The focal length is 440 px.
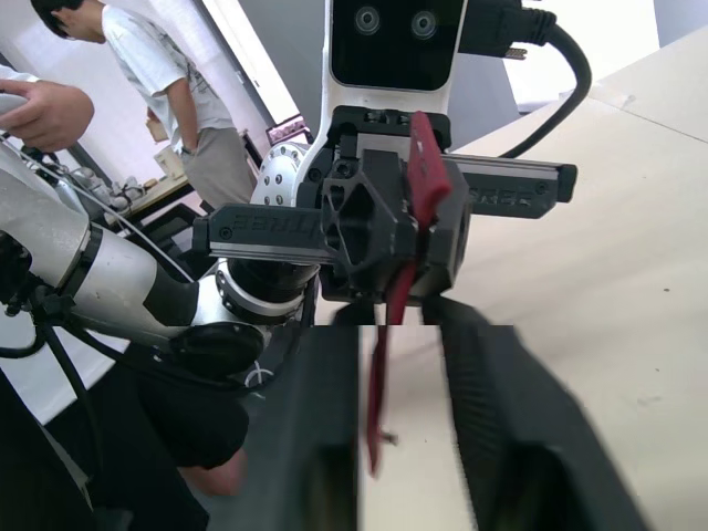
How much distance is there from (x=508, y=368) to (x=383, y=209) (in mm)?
35

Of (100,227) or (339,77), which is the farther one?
(100,227)

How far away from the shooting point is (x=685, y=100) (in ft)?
1.48

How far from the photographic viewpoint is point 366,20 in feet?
0.44

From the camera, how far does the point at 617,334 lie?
0.848ft

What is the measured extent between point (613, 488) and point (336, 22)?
13.7 cm

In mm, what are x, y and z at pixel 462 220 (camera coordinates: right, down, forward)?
(21, -8, 85)

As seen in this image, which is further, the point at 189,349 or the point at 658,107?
the point at 658,107

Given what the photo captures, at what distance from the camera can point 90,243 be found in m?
0.27

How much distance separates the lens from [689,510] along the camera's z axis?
176 mm

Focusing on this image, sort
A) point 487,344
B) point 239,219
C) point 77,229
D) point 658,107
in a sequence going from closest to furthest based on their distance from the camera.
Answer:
point 487,344 → point 239,219 → point 77,229 → point 658,107

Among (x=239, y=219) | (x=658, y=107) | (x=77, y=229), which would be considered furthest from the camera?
(x=658, y=107)

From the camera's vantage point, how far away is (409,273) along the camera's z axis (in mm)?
81

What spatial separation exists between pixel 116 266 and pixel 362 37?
0.23m

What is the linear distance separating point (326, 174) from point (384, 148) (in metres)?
0.02

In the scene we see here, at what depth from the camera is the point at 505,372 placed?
0.07 meters

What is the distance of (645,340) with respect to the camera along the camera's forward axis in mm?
246

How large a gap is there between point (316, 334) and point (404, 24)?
0.353 feet

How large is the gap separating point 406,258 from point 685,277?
27.6 cm

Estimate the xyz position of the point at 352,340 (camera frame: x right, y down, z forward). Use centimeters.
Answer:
(0.0, 1.4, 7.6)

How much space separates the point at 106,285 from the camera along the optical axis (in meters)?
0.28

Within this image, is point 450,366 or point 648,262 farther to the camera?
point 648,262

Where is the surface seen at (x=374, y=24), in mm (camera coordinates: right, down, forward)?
(6, -74, 135)
